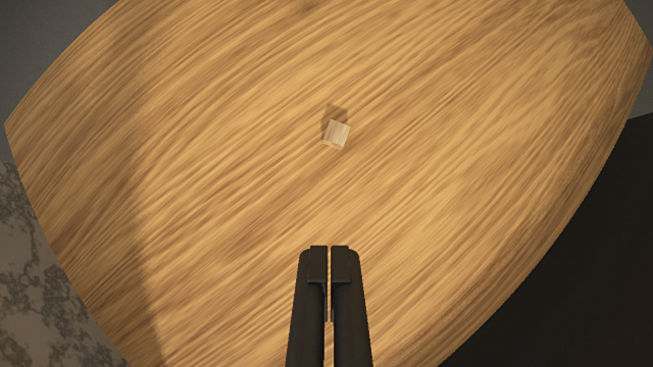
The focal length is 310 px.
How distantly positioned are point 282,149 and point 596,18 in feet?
2.400

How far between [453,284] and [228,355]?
0.298m

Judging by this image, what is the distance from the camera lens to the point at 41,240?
1.291 ft

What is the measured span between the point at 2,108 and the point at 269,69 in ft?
5.823

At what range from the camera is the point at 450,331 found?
0.356 m

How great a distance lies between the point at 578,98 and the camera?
1.323 ft

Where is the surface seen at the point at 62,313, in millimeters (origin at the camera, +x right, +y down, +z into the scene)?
(-432, 213, 346)

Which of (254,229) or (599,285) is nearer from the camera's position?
(254,229)

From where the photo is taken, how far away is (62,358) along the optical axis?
0.937 ft

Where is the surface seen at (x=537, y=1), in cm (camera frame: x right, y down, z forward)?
(39.1, -33.8, 41.2)

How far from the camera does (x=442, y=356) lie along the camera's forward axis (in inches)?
13.91

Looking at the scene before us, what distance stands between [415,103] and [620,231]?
559 millimetres

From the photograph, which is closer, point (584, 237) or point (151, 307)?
point (151, 307)

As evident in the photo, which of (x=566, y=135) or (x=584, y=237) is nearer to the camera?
(x=566, y=135)

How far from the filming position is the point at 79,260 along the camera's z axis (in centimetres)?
32.0

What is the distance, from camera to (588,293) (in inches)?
16.33

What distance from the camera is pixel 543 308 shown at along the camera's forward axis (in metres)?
0.487
